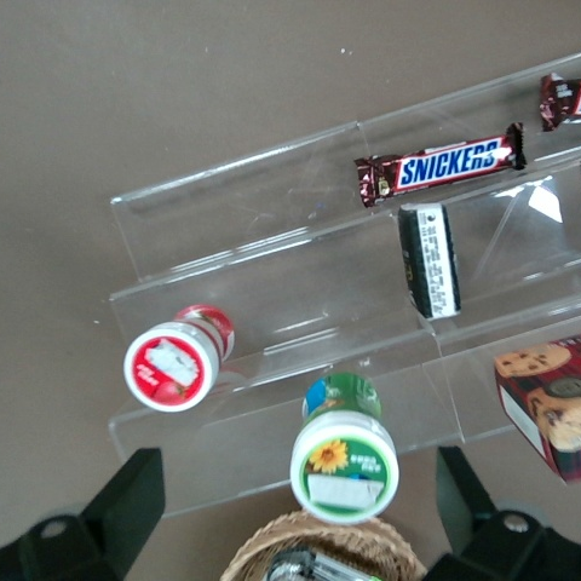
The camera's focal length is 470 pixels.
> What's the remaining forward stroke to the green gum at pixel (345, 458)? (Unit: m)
~0.070 meters.
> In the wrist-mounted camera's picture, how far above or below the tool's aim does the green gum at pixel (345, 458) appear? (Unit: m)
Down: 0.038 meters.
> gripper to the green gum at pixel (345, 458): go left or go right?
Right.
